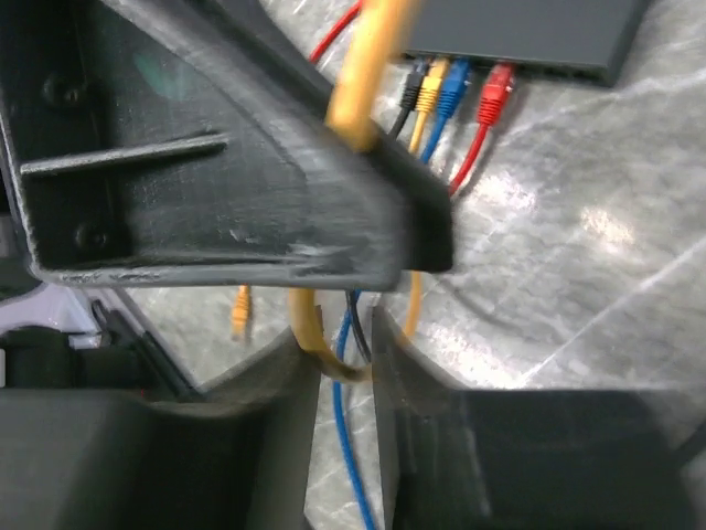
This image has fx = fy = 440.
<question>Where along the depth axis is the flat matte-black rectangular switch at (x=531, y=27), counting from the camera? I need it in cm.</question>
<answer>~23.1 cm.</answer>
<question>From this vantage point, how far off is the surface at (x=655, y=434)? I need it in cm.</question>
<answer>~3.2 cm.</answer>
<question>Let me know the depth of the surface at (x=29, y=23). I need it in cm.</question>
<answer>~8.3 cm.</answer>
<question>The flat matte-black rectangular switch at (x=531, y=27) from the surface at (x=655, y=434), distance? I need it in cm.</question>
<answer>~25.2 cm.</answer>
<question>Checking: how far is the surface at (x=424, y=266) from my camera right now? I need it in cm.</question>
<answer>~6.1 cm.</answer>
